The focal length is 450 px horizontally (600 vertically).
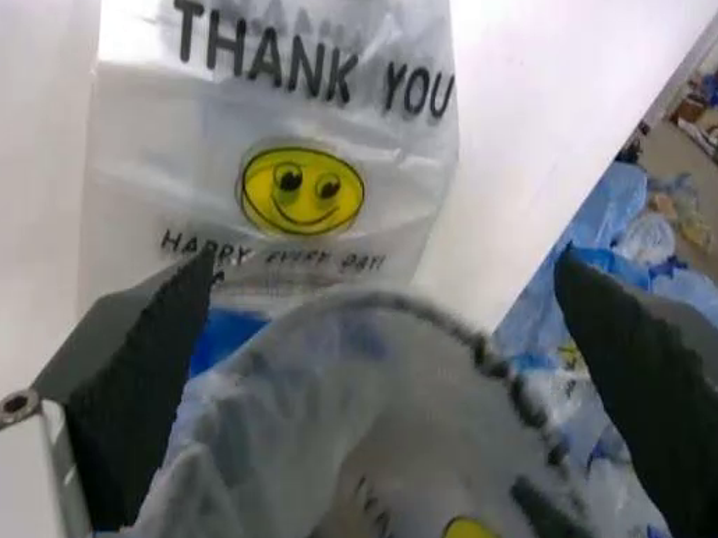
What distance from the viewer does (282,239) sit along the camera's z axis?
0.394 m

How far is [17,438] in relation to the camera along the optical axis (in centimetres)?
6.9

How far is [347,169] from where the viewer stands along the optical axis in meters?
0.384

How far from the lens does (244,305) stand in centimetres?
42.0

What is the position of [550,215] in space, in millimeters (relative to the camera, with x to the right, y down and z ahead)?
(285, -60, 686)

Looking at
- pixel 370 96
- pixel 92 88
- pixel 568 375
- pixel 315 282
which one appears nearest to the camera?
pixel 92 88

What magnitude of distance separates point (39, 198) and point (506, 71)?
0.445 meters

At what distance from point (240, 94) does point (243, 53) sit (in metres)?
0.021

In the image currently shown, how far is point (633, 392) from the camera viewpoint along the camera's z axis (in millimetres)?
100

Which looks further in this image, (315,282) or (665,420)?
(315,282)

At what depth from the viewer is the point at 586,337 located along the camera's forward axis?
0.381 ft

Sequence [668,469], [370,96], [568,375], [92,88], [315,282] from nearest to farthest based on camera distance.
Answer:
[668,469], [92,88], [370,96], [315,282], [568,375]

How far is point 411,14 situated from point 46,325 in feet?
1.296

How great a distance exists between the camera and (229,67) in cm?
30.8

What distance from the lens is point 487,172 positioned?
0.564 m

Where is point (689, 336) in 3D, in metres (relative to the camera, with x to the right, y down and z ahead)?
(0.065, 0.010, 0.092)

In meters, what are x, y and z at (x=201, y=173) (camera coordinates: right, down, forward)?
(-0.121, -0.055, 0.342)

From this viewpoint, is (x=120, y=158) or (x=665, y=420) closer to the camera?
(x=665, y=420)

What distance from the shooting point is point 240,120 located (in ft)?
1.082

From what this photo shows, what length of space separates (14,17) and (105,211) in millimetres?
107

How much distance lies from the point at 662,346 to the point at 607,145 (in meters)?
0.632

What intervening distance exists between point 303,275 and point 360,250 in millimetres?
59
